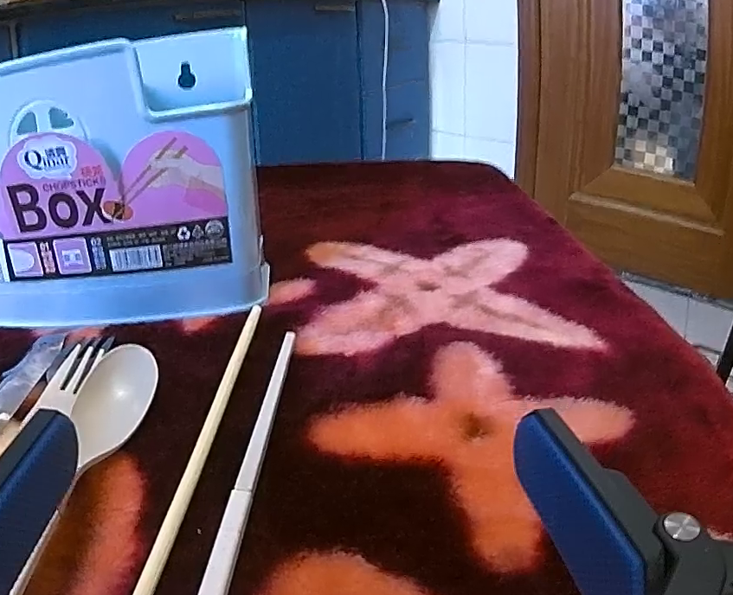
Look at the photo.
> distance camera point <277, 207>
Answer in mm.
400
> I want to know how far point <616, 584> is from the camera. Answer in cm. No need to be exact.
7
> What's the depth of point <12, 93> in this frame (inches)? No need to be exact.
8
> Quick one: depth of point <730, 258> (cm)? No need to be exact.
126
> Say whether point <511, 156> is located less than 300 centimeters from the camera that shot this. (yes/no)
yes
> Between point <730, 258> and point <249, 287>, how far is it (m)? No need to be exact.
1.49
